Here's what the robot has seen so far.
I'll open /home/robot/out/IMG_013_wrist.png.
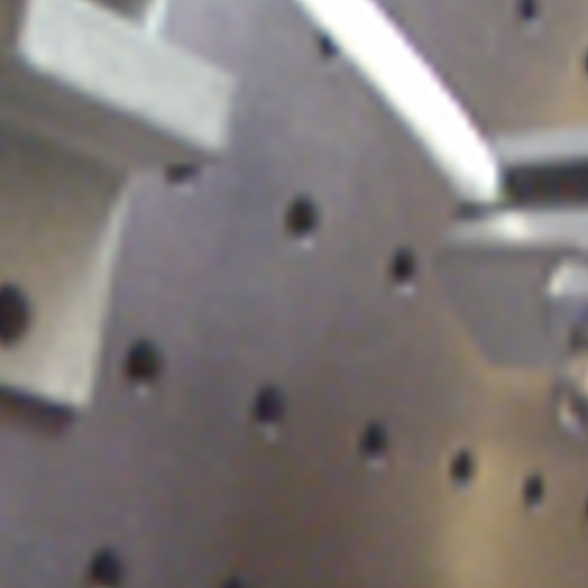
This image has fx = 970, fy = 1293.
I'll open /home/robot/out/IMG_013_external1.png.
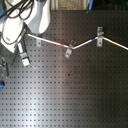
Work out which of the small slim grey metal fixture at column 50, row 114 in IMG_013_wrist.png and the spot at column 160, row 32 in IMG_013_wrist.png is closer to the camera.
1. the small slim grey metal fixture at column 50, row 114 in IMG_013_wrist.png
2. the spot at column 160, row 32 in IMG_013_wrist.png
1
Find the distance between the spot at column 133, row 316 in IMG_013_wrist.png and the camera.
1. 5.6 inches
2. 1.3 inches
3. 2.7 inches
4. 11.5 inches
1
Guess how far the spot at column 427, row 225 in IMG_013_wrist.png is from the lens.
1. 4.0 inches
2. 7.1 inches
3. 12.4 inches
2
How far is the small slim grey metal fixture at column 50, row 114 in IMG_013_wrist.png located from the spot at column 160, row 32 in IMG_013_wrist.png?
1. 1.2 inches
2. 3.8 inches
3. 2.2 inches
1
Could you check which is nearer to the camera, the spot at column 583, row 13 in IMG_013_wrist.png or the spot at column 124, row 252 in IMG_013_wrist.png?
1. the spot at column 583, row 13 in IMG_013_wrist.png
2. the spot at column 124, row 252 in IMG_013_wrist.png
2
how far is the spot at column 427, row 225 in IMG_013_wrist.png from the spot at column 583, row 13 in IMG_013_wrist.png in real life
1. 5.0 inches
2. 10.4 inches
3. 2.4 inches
3
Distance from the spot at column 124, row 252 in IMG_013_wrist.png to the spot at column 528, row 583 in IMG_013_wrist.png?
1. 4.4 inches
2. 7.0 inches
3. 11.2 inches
1
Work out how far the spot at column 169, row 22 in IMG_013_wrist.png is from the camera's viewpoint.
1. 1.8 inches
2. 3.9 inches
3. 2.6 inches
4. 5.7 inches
4
